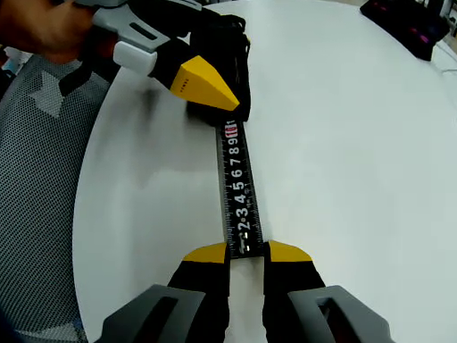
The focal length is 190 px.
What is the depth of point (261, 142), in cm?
16.4
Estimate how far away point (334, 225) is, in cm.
12.3
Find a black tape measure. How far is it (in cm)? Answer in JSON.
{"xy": [244, 236], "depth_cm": 10.8}
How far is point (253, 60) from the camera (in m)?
0.23
